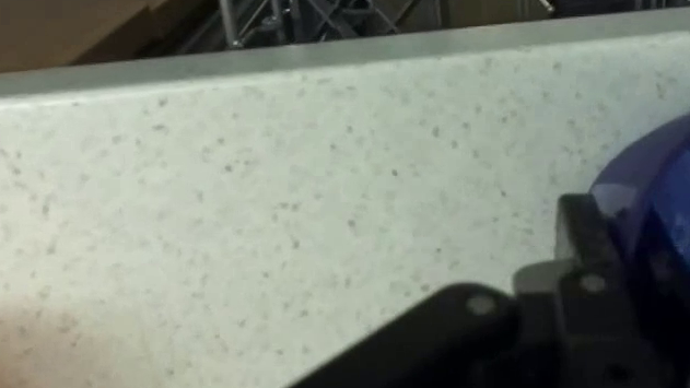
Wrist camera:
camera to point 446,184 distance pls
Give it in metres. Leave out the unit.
0.23
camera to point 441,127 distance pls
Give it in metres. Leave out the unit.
0.22
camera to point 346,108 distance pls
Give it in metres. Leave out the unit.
0.22
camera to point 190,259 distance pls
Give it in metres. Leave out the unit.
0.24
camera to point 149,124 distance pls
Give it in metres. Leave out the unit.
0.22
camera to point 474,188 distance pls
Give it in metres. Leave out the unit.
0.22
